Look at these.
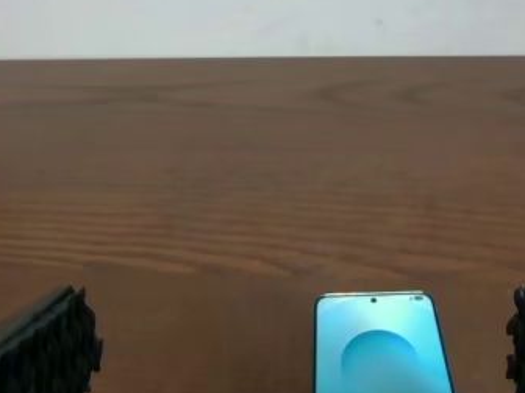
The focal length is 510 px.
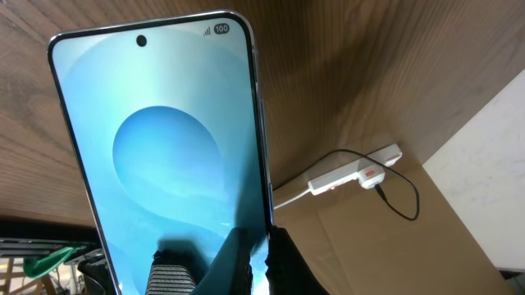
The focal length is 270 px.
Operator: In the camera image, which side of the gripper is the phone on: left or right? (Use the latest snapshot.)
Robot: left
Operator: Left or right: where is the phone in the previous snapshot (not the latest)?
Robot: right
